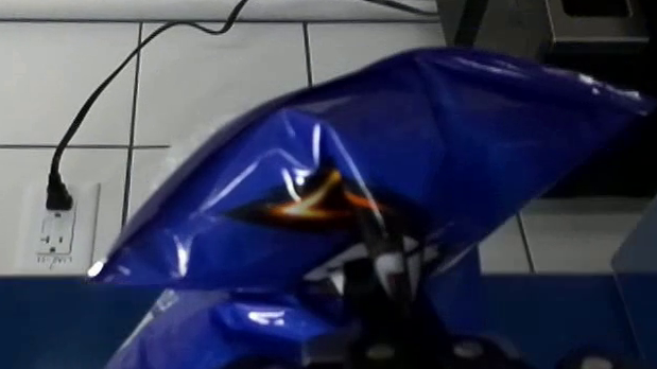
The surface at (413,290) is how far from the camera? Roughly 5.8in from the viewpoint.
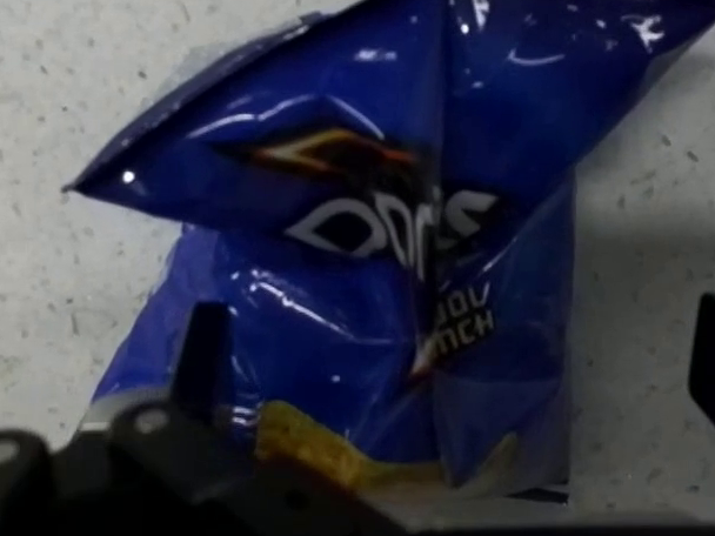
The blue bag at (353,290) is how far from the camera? Roughly 6.6in from the viewpoint.
